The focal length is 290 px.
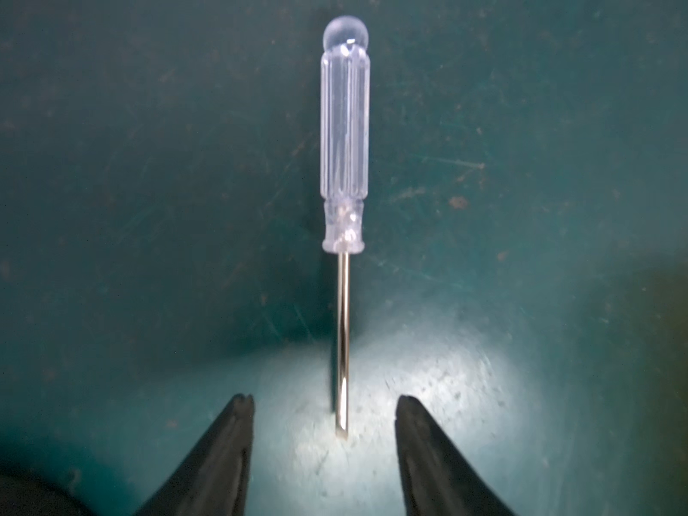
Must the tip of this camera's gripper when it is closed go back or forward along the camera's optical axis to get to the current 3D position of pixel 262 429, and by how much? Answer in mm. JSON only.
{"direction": "forward", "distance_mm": 24}

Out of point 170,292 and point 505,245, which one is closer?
point 170,292

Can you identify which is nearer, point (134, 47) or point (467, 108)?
point (134, 47)

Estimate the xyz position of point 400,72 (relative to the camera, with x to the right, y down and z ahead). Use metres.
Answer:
(0.022, -0.069, 0.114)

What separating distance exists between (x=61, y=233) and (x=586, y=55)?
220 millimetres

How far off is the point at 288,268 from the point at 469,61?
4.21 inches

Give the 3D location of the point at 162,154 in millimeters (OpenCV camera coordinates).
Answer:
(-68, -36, 102)

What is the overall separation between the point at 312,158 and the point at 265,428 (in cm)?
10.5

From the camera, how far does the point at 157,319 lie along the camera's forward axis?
0.355 feet

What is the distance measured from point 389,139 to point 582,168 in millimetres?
88

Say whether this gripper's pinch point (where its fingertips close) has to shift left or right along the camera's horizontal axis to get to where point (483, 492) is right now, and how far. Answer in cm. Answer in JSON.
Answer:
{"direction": "right", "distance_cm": 3.5}

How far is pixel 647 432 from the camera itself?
0.507 feet

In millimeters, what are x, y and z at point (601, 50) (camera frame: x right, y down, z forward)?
(109, -83, 128)

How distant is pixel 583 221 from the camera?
0.445 feet

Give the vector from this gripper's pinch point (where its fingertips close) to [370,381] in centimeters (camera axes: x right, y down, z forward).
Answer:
(1.7, 0.1, 3.0)

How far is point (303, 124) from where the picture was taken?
110 mm

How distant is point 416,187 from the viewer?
0.120m

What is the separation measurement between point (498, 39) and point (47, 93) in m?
0.172

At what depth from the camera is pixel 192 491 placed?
0.196 feet

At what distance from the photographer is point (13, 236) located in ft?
0.316

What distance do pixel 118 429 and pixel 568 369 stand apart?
0.196 meters

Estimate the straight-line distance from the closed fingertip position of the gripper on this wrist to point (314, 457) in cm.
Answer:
4.4

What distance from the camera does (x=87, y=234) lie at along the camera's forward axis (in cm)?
10.1

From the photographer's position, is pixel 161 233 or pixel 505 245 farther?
pixel 505 245

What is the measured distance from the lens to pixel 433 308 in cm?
12.8
